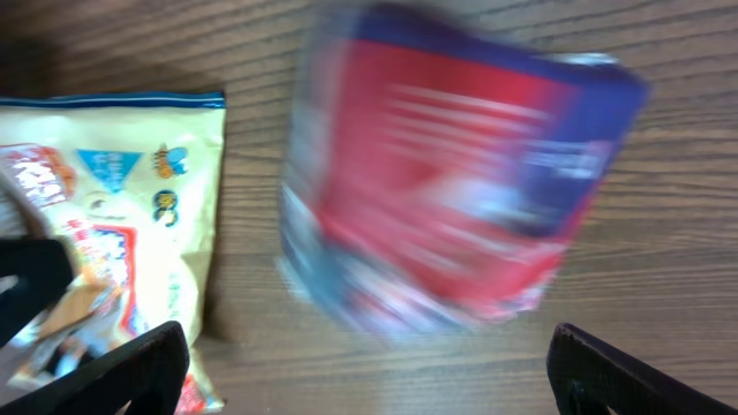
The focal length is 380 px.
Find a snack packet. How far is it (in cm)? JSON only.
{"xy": [459, 130], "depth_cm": 18.0}
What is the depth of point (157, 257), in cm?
20.6
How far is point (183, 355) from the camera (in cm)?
9.5
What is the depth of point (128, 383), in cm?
7.3
